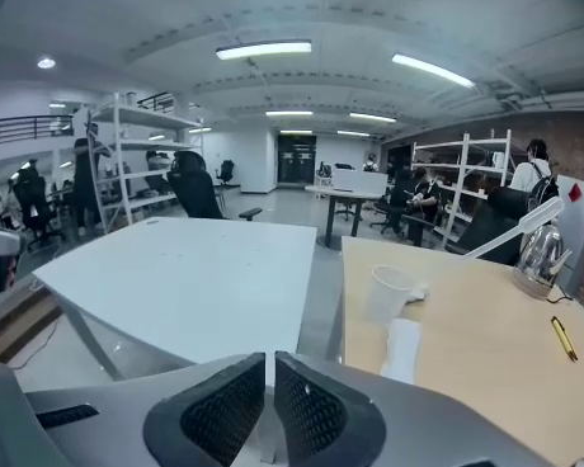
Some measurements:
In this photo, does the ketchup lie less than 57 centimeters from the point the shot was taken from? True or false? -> No ketchup in view, so I can't say.
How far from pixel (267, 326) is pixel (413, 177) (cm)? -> approx 355.4 centimeters
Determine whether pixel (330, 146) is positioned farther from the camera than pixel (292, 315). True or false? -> true
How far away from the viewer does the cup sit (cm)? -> Roughly 26.0 centimeters from the viewpoint.
